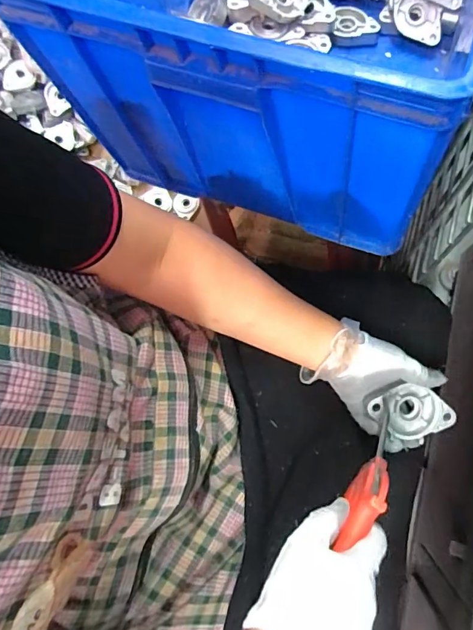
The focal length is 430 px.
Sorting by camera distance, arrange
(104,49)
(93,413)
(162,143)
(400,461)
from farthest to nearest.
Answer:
(400,461), (162,143), (104,49), (93,413)

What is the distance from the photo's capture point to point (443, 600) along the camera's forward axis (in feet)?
2.197

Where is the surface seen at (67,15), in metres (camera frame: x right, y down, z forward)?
(-0.131, -0.243, 0.339)

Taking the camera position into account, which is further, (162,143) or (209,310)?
(162,143)

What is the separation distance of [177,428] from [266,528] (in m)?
0.167

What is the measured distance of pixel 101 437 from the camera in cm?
29.2

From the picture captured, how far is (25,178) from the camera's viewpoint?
0.336 m

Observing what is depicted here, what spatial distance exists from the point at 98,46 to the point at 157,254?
0.593ft

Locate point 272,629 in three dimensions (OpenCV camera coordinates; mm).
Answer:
(28, 191, 292)

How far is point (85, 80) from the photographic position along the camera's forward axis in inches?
16.58

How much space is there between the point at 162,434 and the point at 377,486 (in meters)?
0.190

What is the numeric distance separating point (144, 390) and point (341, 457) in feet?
0.845

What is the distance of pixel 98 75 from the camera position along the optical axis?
399 mm

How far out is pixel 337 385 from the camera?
0.470 m

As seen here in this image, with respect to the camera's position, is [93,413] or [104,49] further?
[104,49]

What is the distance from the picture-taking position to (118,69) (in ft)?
1.234

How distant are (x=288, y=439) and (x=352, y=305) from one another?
0.170 metres

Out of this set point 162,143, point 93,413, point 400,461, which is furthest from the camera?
point 400,461

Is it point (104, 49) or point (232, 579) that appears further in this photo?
point (232, 579)

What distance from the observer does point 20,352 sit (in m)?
0.233

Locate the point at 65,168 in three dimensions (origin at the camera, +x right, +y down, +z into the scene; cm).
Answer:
(-12.1, -11.3, 32.9)

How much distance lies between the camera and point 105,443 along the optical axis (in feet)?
0.985

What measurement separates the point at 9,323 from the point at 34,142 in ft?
0.465
